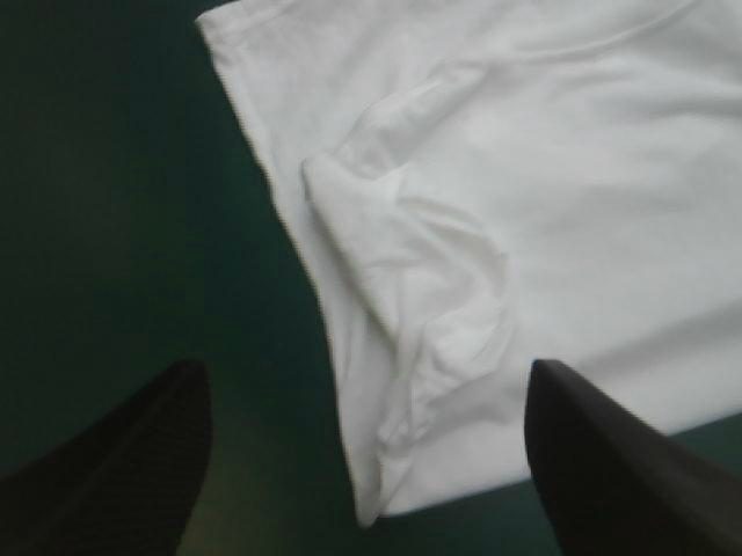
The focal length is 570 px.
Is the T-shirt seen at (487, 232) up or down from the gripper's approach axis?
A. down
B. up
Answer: A
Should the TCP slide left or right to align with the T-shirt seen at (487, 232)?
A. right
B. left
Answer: A
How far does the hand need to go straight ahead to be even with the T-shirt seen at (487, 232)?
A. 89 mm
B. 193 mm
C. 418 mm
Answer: B
